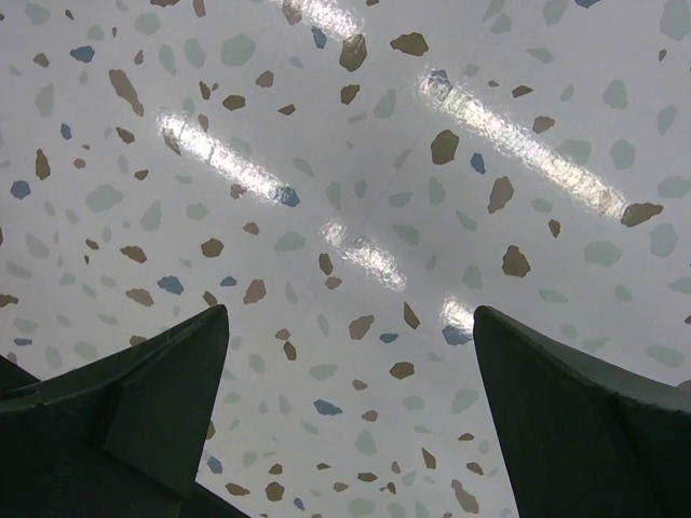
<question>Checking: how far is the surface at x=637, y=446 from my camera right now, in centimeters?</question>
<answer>It's about 6.4 centimeters away.</answer>
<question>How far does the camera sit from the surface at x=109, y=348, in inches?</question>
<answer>It's about 12.1 inches away.</answer>
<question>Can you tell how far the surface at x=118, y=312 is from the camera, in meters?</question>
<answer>That's 0.298 meters.</answer>
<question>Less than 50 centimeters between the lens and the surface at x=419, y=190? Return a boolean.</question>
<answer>True</answer>
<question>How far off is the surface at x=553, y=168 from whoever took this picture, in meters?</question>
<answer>0.227 meters from the camera.</answer>
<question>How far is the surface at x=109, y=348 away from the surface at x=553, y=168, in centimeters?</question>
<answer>My estimate is 31.8 centimeters.</answer>
